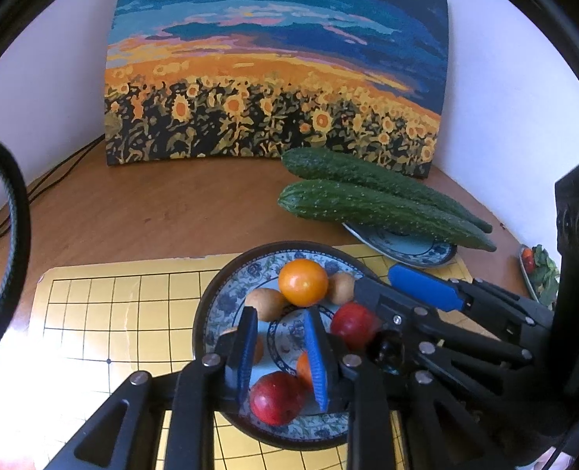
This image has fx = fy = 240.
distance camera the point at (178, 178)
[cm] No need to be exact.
Roughly 24 cm from the viewpoint.
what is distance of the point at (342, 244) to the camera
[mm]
The camera is 222 mm from the point at (342, 244).
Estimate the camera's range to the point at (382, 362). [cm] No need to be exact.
It's roughly 13 cm from the lens.
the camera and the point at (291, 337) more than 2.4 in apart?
Yes.
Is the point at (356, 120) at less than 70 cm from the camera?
Yes.
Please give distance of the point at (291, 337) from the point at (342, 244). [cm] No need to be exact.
Around 11 cm, point to point.
